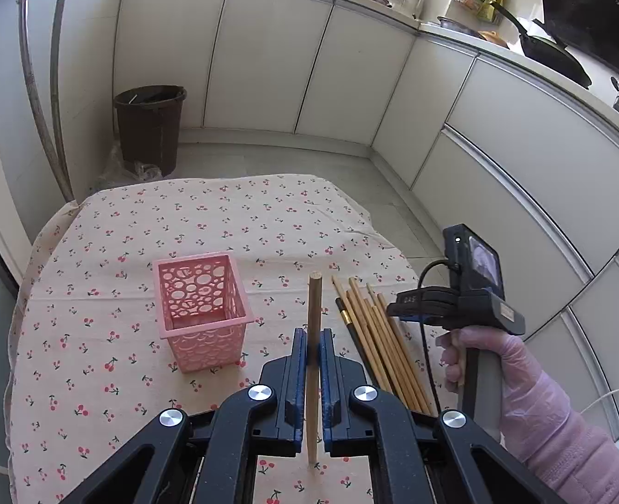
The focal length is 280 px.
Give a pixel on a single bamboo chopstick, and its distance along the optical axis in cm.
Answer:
[313,336], 11.7 cm

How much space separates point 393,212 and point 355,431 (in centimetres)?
112.2

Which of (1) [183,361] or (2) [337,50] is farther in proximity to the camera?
(2) [337,50]

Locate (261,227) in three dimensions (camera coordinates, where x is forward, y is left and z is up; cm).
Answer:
(43.7, 7.5, 3.8)

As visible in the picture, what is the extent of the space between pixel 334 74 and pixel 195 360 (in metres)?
1.173

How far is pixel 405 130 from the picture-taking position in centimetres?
110.4

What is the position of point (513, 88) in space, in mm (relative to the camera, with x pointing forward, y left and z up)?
(588, -608, 509)

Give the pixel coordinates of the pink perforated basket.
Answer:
(200,311)

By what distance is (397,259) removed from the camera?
483mm

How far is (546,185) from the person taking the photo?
55.1 centimetres

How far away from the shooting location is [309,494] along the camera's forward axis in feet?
0.655

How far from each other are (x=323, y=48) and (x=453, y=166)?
0.679m

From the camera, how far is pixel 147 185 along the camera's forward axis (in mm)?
447

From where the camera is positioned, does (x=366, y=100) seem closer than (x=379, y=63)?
No

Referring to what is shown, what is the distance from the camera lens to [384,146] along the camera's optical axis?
4.123ft

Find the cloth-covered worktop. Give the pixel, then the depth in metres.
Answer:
(223, 225), 0.419 metres

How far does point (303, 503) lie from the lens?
19.2 cm

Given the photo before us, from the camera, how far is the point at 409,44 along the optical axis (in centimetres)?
95.7

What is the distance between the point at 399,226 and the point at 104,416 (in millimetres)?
1055

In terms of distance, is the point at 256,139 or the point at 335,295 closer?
the point at 335,295
